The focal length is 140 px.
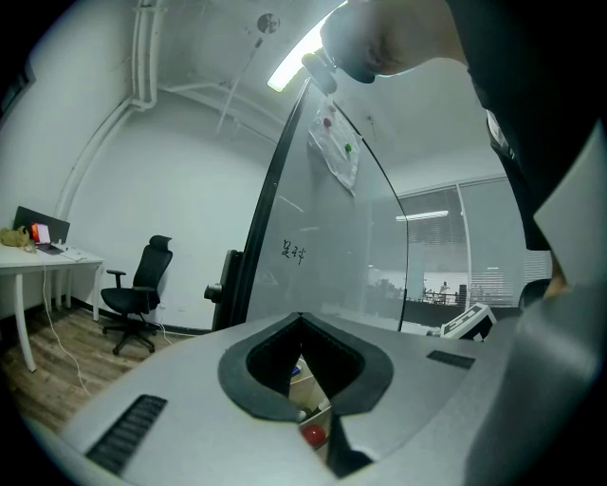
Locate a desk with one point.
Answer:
(38,261)

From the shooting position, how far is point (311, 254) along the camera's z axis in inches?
10.17

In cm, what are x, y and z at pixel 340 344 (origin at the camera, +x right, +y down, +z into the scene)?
(1.9, 5.1, 6.1)

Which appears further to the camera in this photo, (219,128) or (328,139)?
(219,128)

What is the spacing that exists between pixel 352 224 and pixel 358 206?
75 mm

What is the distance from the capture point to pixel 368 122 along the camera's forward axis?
184.8cm

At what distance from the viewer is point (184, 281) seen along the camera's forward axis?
1464 mm

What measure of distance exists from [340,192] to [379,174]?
16.37 inches

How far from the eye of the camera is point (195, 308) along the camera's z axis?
1.52 m

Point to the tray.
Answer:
(305, 384)

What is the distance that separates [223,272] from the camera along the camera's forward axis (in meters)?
0.16

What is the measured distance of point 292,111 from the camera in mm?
247

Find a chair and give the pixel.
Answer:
(137, 295)

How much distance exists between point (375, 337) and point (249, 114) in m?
2.84

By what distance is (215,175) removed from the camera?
69.93 inches

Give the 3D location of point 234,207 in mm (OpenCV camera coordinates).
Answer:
(-984, -519, 1955)

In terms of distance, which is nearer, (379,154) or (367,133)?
(367,133)

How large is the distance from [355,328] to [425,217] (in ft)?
7.34

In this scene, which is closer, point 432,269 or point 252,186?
point 432,269

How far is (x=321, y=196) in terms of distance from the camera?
0.927 feet
